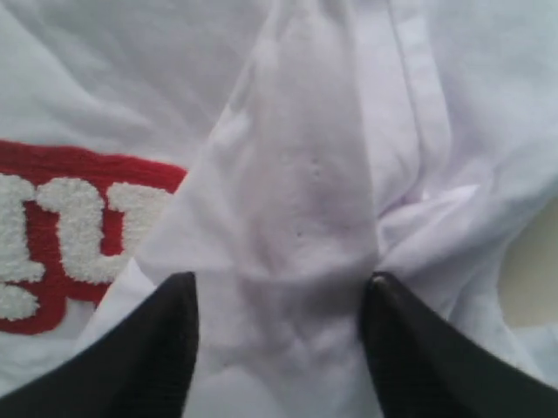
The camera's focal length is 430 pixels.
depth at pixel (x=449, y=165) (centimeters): 13.5
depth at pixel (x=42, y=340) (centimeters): 18.0
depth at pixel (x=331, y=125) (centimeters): 12.6
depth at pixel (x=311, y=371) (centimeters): 13.2
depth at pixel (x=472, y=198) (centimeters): 12.6
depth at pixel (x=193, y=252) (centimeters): 14.8
